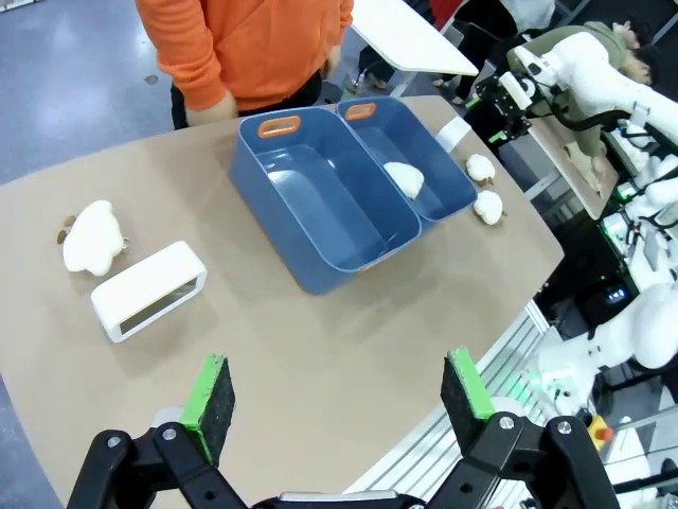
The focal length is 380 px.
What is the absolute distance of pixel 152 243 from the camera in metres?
0.478

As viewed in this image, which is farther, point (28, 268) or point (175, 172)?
point (175, 172)

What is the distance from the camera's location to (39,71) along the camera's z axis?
1.441 m

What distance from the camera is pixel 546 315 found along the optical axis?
2.088 m

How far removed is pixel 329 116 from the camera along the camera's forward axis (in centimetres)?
62.8

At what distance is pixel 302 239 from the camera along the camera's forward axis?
49.2 centimetres

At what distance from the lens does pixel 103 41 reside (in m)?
1.725

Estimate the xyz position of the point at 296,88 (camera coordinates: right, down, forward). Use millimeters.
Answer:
(-94, -376, 784)

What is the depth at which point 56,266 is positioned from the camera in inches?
15.76

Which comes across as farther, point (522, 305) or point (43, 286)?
point (522, 305)

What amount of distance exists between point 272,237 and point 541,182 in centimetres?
176.8

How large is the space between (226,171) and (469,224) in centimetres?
52.3

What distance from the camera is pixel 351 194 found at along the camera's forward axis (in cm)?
66.9

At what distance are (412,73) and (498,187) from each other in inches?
24.96

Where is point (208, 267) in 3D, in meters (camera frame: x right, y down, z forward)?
(-0.177, 0.010, 0.501)

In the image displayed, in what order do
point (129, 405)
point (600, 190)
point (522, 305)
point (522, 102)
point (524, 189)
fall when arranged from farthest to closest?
1. point (524, 189)
2. point (600, 190)
3. point (522, 305)
4. point (522, 102)
5. point (129, 405)

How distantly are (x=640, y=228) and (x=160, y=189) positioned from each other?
2.428 meters

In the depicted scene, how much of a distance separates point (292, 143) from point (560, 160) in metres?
1.280

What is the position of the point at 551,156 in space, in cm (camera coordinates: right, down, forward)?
(87.7, -42.7, 137.9)

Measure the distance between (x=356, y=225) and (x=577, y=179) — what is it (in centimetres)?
130.6

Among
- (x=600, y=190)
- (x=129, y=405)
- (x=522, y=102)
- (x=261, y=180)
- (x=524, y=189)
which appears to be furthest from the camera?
(x=524, y=189)

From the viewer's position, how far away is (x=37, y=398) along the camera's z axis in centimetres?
32.2

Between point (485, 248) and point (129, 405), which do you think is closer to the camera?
point (129, 405)
